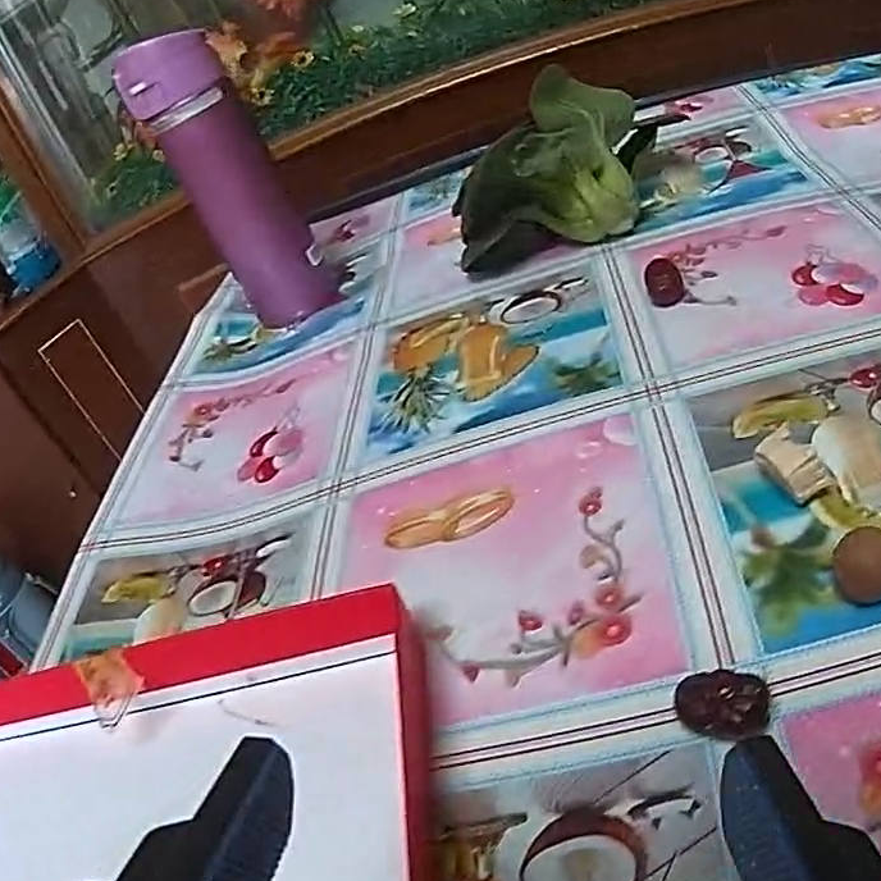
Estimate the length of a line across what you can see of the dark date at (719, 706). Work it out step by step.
Actual size ≈ 2.6 cm
Edges: (672, 706), (770, 706)
Apparent size = 770 - 672 = 98 px
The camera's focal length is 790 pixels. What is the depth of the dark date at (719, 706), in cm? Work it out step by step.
Depth = focal length · actual size / apparent size = 790 · 2.6 / 98 = 21.0 cm
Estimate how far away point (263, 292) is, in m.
0.491
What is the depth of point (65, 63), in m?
1.037
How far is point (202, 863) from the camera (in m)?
0.080
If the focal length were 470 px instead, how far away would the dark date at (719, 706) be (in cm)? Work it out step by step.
Depth = focal length · actual size / apparent size = 470 · 2.6 / 98 = 12.5 cm
